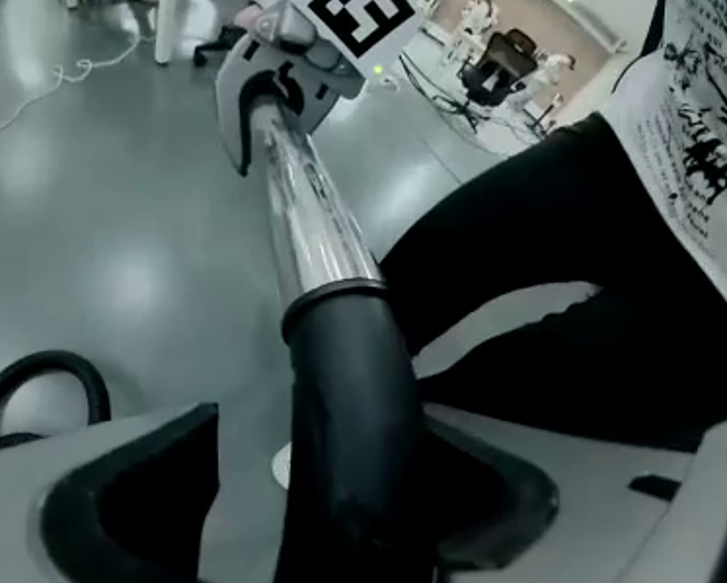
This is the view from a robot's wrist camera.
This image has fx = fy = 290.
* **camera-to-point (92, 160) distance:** 0.618m
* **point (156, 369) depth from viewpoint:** 0.562m
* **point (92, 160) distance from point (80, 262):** 0.373m
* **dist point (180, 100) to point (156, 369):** 1.056m
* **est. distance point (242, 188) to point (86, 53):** 1.126m
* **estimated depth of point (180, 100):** 0.897m
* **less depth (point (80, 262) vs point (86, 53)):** point (80, 262)
